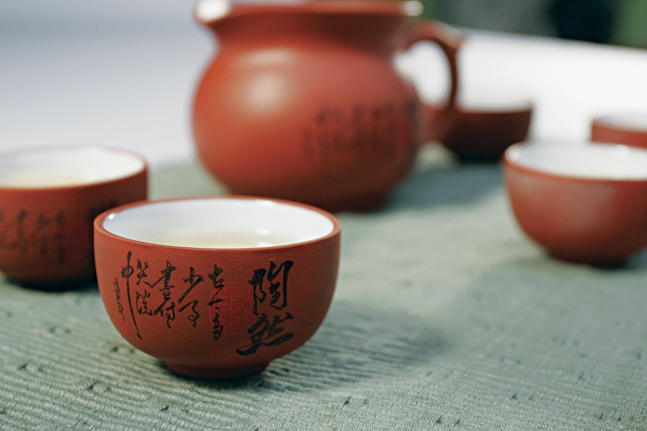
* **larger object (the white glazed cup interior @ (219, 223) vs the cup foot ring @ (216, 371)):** the white glazed cup interior
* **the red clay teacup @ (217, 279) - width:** 6.0 cm
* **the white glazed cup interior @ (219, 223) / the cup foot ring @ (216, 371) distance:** 4.7 cm
